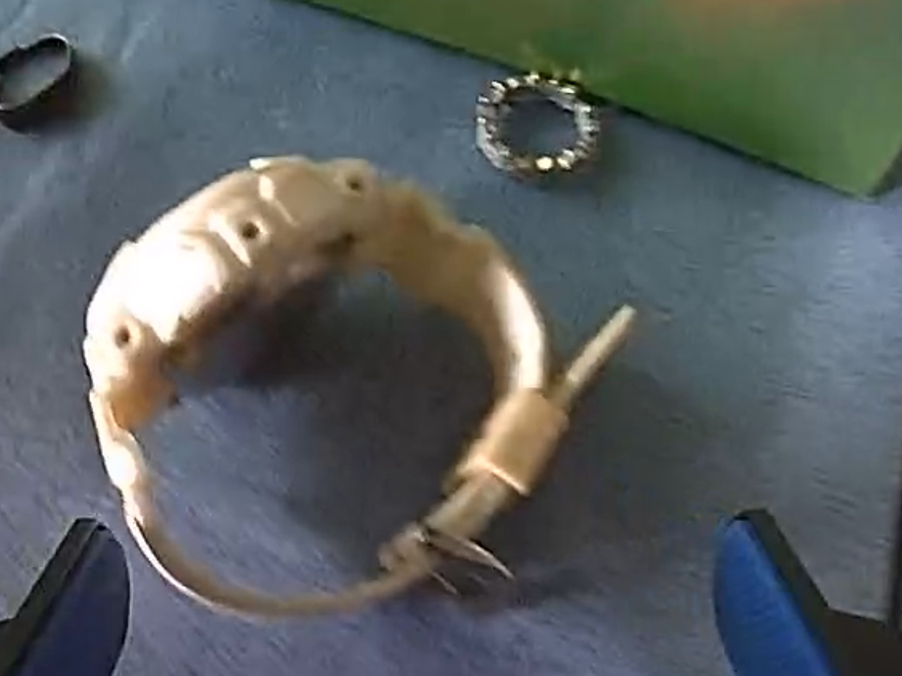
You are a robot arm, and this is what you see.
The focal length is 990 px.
- Which vertical edge of the frame is not the closest one to the cream plastic watch, left or right?
- right
- When the cream plastic watch is dragged toward the photo's centre, which side of it leads, right or left?
- right
